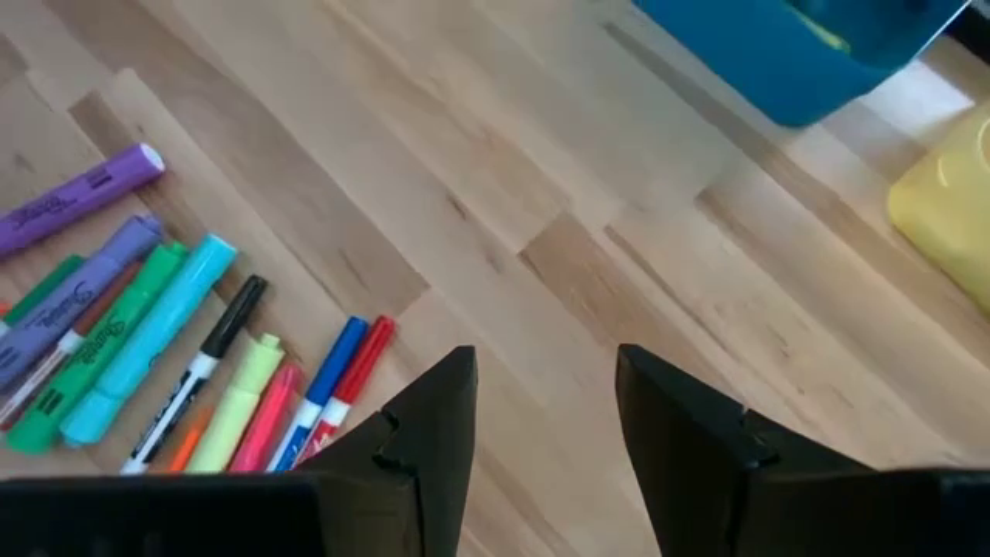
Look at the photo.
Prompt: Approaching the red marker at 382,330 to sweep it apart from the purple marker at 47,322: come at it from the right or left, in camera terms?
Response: left

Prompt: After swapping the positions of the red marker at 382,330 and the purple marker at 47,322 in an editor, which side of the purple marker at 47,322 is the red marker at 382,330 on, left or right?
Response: left

